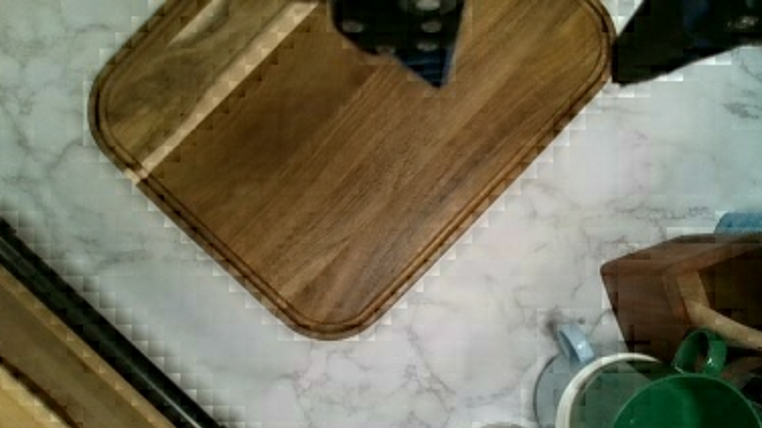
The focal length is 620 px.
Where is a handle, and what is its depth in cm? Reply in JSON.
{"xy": [688, 355], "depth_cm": 44.8}
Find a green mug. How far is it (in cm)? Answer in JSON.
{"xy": [669, 426], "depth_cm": 47.3}
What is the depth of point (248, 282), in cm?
52.9
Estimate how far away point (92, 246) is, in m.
0.528
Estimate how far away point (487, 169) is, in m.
0.540
